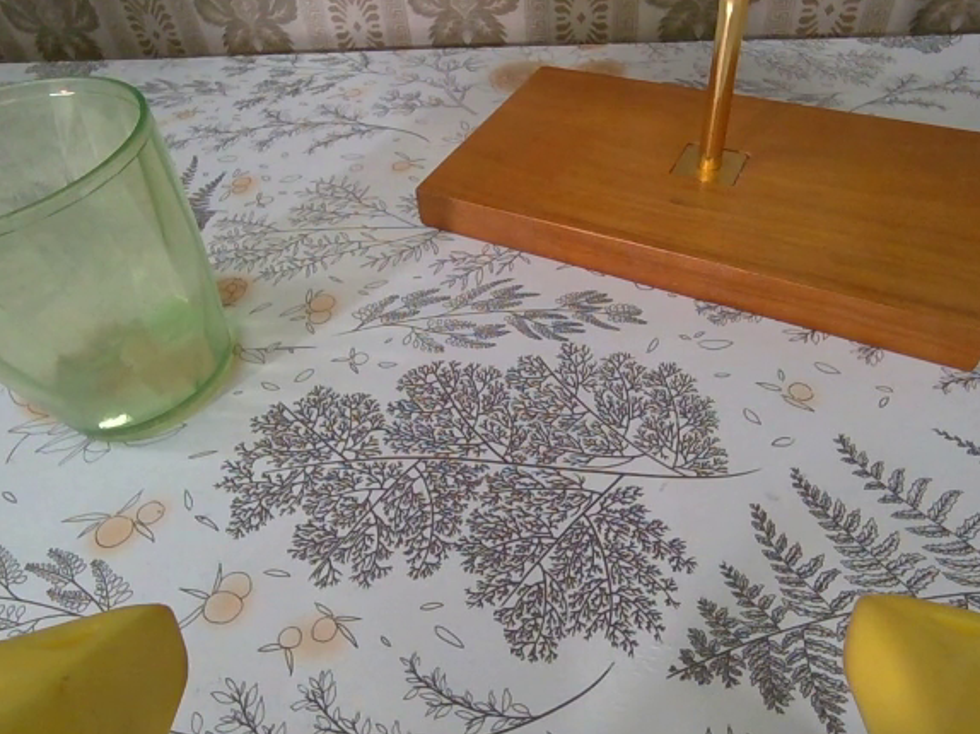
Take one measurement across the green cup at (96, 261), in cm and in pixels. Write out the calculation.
Physical span ≈ 10.9 cm
Edges: (96, 77), (96, 434)
Apparent span = 434 - 77 = 357 px
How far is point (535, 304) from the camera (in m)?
0.249
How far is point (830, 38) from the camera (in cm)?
38.8
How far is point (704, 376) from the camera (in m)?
0.220
